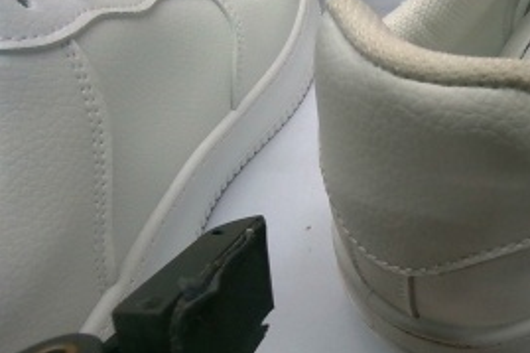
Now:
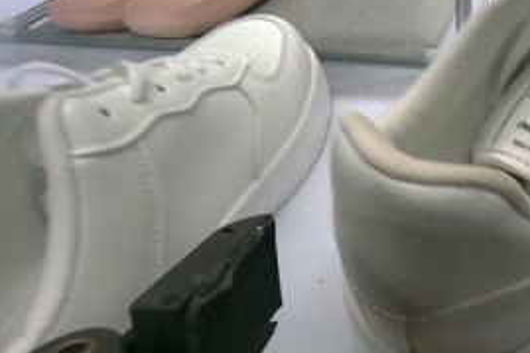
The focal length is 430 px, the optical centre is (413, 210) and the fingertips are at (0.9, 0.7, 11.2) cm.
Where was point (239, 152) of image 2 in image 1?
[211, 74]
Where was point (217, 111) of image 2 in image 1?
[182, 20]
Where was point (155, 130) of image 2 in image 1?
[95, 32]
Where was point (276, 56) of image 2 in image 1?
out of view
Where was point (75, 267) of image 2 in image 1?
out of view
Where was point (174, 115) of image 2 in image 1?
[122, 17]
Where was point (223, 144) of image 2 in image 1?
[190, 62]
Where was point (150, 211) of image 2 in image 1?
[91, 135]
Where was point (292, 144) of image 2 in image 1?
[277, 71]
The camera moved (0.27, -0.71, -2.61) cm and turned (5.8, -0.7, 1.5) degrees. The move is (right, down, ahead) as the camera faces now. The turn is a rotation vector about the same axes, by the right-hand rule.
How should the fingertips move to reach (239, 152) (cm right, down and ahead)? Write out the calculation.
Match in image 1: (211, 74)
Lens distortion: small
With the camera's turn undone = (211, 74) rotated by (-5.8, 0.7, -1.5) degrees = (220, 126)
Parallax in y = 126 - 152 = -26 px
Pixels from centre = 126 - 210 = -84 px
Depth = (focal length * move down - pixels from centre * move ahead) / parallax = (430 * (-0.71) - (-84) * (-2.61)) / (-26) = (-305.3 - 219.24) / (-26) = -524.54 / (-26) = 20.2 cm
Right of the camera = (x - centre x) * depth / focal length = (239 - 413) * 20.2 / 430 = -8.2 cm
Down from the camera = (y - centre y) * depth / focal length = (152 - 210) * 20.2 / 430 = -2.7 cm
Offset = (right, down, depth) - fingertips = (-8.2, -2.7, 20.2) - (0.9, 0.7, 11.2) = (-9.1, -3.4, 9.0) cm
Between the fingers? no
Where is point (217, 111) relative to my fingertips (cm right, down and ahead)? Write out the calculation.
Match in image 1: (182, 20)
Lens distortion: small
With the camera's turn undone = (182, 20) rotated by (-5.8, 0.7, -1.5) degrees = (193, 77)
Parallax in y = 77 - 111 = -34 px
Pixels from centre = 77 - 210 = -133 px
Depth = (focal length * move down - pixels from centre * move ahead) / parallax = (430 * (-0.71) - (-133) * (-2.61)) / (-34) = (-305.3 - 347.13) / (-34) = -652.43 / (-34) = 19.2 cm
Right of the camera = (x - centre x) * depth / focal length = (217 - 413) * 19.2 / 430 = -8.8 cm
Down from the camera = (y - centre y) * depth / focal length = (111 - 210) * 19.2 / 430 = -4.4 cm
Offset = (right, down, depth) - fingertips = (-8.8, -4.4, 19.2) - (0.9, 0.7, 11.2) = (-9.7, -5.1, 8.0) cm
Between the fingers? no
